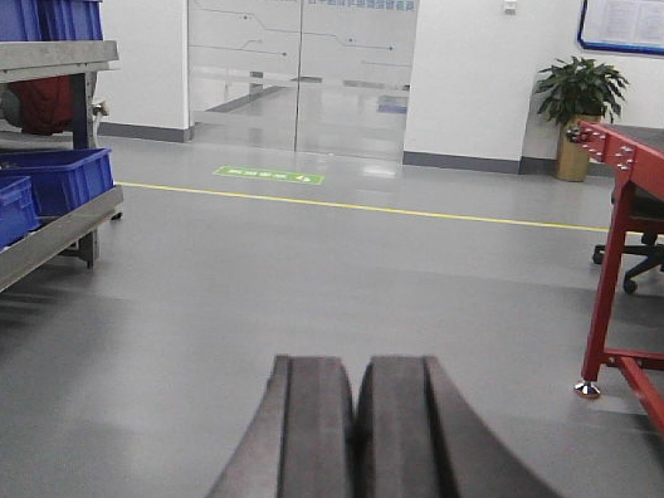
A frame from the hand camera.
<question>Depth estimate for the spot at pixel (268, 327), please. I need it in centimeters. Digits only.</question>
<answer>219</answer>
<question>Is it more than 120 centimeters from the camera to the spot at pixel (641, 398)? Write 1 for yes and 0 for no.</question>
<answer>1</answer>
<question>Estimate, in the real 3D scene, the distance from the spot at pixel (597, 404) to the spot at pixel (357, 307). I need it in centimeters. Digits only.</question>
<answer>91</answer>
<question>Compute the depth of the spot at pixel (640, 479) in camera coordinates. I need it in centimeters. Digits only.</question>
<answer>155</answer>
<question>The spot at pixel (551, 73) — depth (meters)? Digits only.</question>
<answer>4.85</answer>
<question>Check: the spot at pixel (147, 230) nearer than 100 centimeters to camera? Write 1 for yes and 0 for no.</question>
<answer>0</answer>
